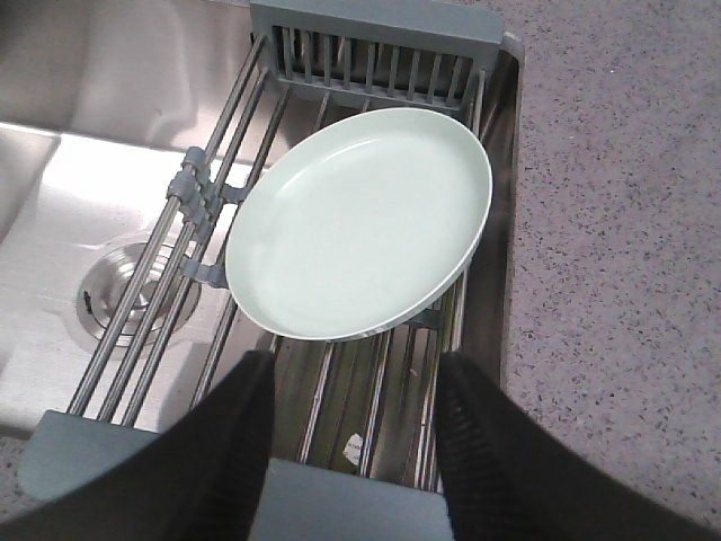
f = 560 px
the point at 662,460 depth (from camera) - 254 mm
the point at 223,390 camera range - 95 mm
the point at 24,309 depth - 462 mm
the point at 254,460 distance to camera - 97 mm
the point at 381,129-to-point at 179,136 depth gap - 134 mm
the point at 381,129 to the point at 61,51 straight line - 306 mm
